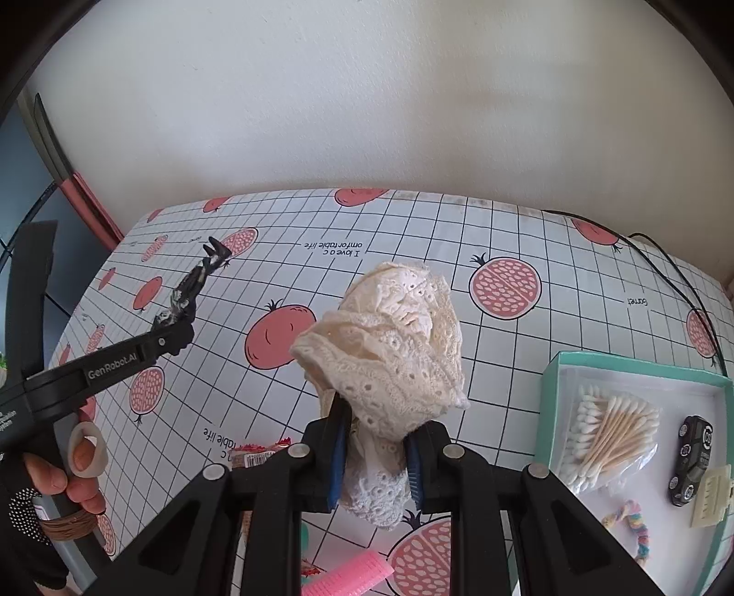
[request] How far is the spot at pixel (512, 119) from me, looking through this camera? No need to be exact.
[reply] That's 9 inches.
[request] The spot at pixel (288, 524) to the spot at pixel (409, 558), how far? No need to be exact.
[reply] My estimate is 5 inches.
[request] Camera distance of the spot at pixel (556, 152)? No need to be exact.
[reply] It's roughly 10 inches from the lens.
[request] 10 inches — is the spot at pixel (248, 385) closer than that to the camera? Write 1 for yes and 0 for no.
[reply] 1
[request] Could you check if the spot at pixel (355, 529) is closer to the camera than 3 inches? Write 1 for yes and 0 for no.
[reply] 0
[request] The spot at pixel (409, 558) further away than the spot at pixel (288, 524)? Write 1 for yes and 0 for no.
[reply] 1
